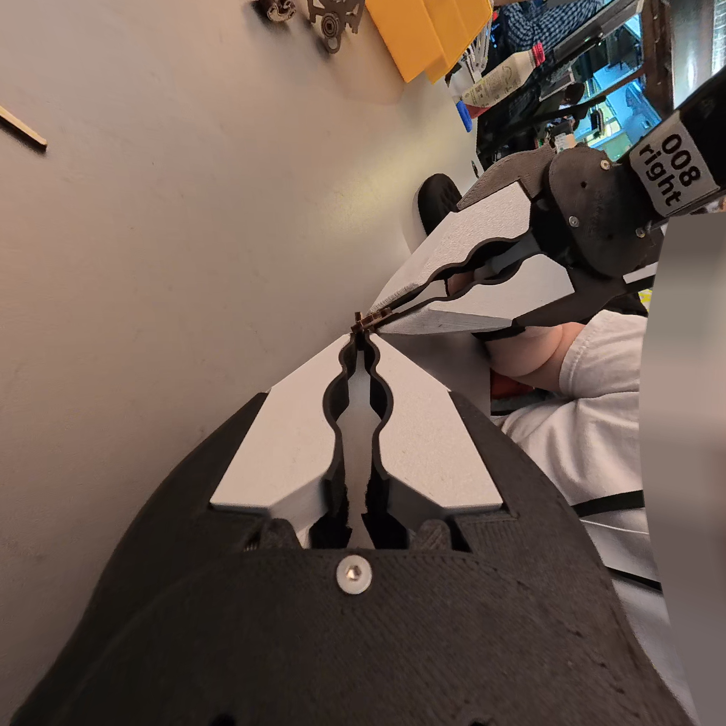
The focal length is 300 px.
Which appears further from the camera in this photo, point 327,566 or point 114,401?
point 114,401

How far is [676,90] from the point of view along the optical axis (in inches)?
164.43

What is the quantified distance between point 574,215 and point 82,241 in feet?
0.68

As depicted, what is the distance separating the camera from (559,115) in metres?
1.71

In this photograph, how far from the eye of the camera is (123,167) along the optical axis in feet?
0.36

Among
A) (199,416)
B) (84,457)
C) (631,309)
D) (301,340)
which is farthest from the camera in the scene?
(631,309)

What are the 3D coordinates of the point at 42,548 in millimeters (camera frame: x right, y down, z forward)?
(-80, 46, 76)

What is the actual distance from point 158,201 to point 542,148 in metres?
0.18

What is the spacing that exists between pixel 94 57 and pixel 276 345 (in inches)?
4.77

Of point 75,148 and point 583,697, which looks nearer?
point 583,697

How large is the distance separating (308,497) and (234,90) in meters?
0.20

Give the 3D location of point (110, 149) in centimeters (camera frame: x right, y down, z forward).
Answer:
(-8.9, -7.5, 10.8)

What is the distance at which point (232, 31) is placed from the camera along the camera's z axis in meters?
0.17

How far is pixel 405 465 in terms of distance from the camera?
7.3cm

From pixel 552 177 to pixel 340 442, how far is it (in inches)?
6.70

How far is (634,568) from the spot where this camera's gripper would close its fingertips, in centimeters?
31.8

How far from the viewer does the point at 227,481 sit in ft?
0.23

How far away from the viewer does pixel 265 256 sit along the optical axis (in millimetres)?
150

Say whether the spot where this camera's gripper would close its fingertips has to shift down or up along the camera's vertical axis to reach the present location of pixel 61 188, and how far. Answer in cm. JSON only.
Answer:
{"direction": "up", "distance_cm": 4.0}

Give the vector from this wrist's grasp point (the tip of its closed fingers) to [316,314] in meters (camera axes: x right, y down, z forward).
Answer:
(-0.025, -0.013, 0.016)

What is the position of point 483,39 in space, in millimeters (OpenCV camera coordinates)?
(399, -1074, 1012)

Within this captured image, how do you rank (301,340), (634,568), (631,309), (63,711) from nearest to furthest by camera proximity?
(63,711) < (301,340) < (634,568) < (631,309)

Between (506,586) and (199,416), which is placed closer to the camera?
(506,586)

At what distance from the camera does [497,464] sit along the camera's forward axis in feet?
0.24

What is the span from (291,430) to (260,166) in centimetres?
14.9

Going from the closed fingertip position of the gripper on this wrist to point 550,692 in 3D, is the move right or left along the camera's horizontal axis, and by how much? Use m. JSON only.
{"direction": "right", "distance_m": 0.025}

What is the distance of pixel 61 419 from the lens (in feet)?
0.28
